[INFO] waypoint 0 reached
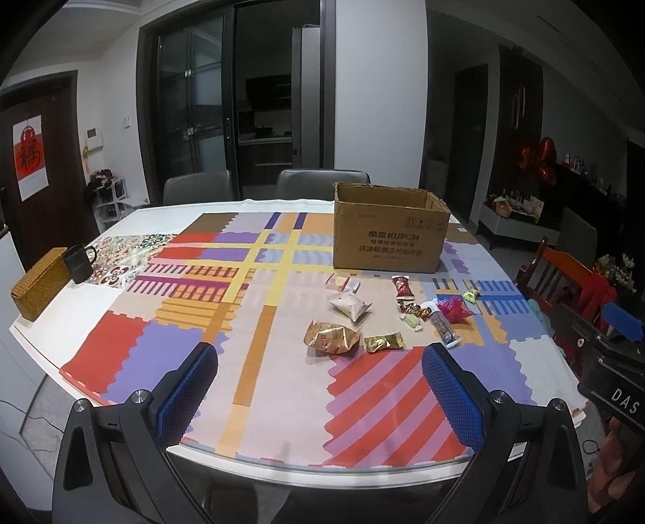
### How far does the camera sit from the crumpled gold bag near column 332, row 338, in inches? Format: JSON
{"estimate_in": 13.1}

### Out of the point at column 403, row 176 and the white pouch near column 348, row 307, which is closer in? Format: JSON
{"estimate": "white pouch near column 348, row 307"}

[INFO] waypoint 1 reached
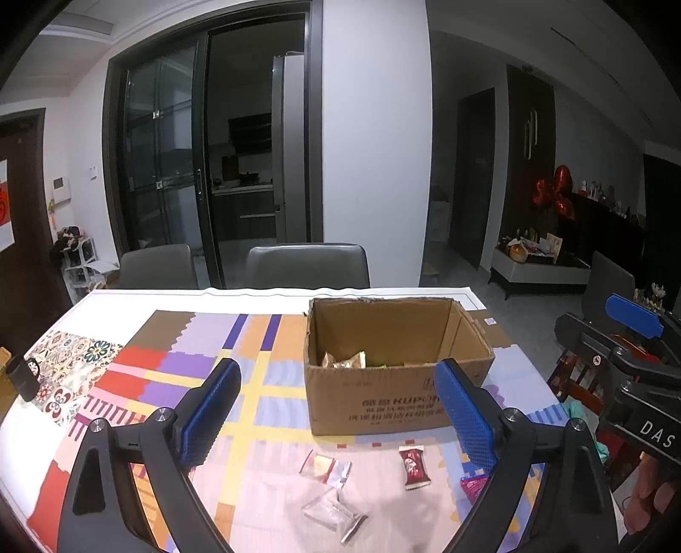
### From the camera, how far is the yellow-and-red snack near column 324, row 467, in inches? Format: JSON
{"estimate_in": 11.1}

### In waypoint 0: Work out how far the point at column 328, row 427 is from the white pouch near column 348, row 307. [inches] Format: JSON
{"estimate_in": 7.7}

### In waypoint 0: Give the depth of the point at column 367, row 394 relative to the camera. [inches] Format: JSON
{"estimate_in": 11.4}

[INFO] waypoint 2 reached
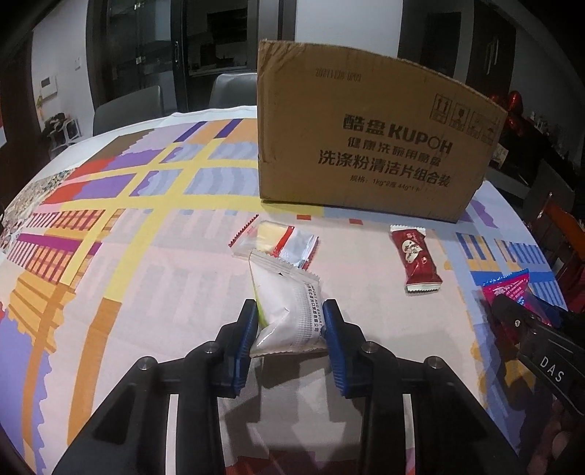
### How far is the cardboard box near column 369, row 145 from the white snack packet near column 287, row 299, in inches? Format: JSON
{"estimate_in": 5.4}

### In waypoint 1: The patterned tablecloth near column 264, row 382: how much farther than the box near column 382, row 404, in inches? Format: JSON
{"estimate_in": 5.2}

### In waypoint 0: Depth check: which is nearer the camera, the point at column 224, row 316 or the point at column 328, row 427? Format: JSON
{"estimate": "point at column 328, row 427"}

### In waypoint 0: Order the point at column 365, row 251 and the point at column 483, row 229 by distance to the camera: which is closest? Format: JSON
{"estimate": "point at column 365, row 251"}

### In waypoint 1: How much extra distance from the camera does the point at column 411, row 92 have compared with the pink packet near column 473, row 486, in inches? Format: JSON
{"estimate_in": 32.1}

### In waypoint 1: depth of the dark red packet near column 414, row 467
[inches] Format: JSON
{"estimate_in": 10.6}

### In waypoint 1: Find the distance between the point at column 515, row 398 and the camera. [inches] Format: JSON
{"estimate_in": 14.4}

